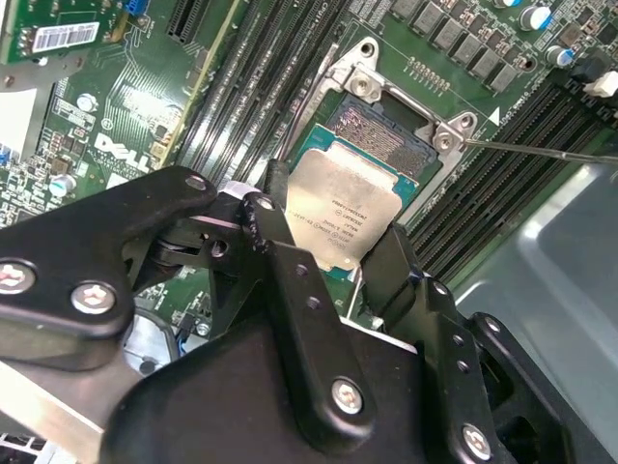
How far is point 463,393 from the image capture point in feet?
0.252

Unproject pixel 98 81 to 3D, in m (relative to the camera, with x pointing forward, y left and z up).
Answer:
(0.166, 0.092, 0.065)

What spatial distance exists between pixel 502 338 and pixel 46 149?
207 mm

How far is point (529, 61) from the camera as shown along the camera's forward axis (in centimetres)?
16.2

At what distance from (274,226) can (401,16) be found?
108 millimetres

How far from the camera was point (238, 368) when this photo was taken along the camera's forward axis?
0.064m

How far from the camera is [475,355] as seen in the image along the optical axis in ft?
0.302

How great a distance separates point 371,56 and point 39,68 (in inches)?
4.73

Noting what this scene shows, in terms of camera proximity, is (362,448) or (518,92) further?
(518,92)

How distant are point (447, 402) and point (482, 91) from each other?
14.4 cm

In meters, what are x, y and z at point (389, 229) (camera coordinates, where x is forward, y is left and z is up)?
(0.147, -0.031, 0.000)

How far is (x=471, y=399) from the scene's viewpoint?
0.251ft

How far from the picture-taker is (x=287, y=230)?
4.07 inches

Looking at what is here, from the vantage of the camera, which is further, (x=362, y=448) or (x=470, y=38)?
(x=470, y=38)

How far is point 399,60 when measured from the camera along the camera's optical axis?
16.2cm

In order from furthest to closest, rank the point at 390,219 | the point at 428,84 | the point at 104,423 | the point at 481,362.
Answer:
the point at 428,84 → the point at 390,219 → the point at 481,362 → the point at 104,423

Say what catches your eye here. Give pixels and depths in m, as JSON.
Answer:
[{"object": "cpu", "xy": [348, 217], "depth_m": 0.144}, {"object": "open socket", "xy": [381, 135], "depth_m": 0.175}]

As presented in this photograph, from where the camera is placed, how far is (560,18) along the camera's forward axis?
0.505ft
